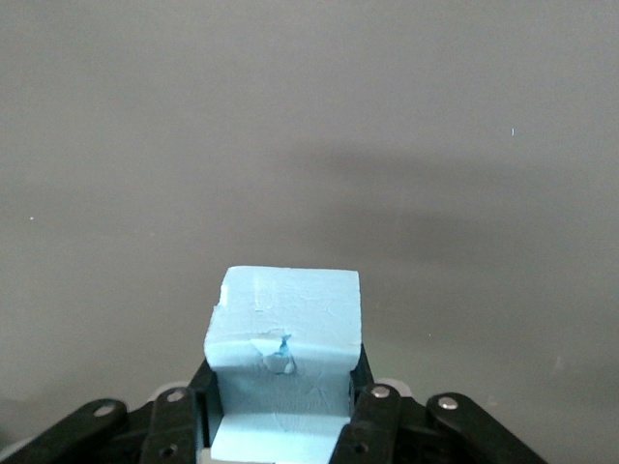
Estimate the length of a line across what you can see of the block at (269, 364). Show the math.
Physical size ≈ 5.1 cm
Endpoints: (209, 363), (354, 366)
Size in the image = √((354 − 209)² + (366 − 363)²) = 145 px
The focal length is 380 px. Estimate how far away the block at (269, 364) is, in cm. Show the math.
Depth = focal length × physical size / size in the image = 380 × 5.1 / 145 = 13.4 cm
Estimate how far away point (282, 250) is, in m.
0.59
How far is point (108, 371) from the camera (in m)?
0.72
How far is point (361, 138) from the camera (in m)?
0.51
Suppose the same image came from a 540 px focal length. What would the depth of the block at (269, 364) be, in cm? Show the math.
Depth = focal length × physical size / size in the image = 540 × 5.1 / 145 = 19.0 cm
